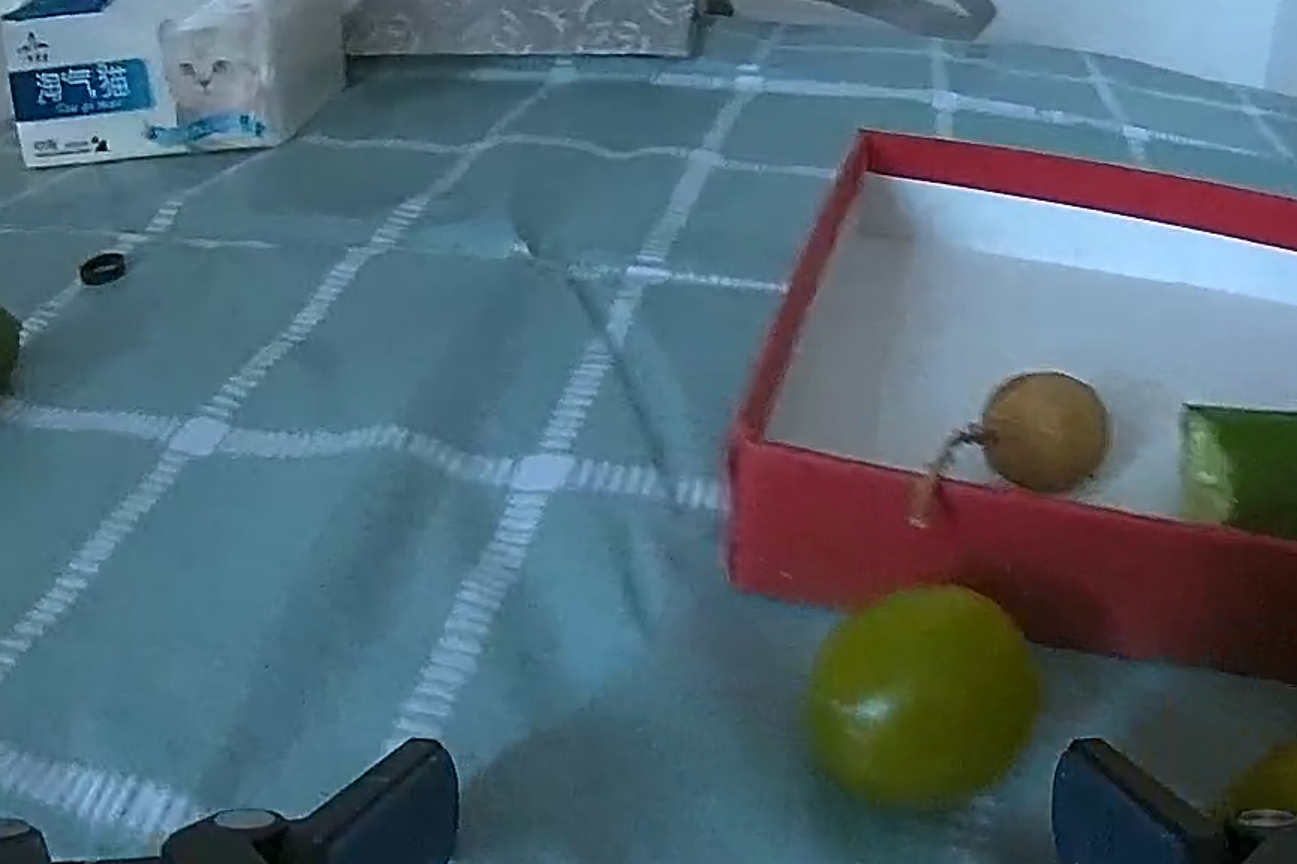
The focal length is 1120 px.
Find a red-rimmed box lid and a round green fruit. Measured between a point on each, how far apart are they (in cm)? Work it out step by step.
Red-rimmed box lid: pixel (956, 264), depth ≈ 33.7 cm
Round green fruit: pixel (921, 691), depth ≈ 15.4 cm
Difference in the image plane ≈ 10.5 cm
Depth difference = 33.7 - 15.4 = 18.3 cm
Straight-line distance = sqrt(difference in the image plane^2 + depth difference^2) = sqrt(10.5^2 + 18.3^2) = 21.1 cm
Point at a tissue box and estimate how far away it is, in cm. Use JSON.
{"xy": [207, 54], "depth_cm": 38.3}
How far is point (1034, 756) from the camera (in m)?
0.180
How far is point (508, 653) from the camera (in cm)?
19.3
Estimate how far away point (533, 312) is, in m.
0.298
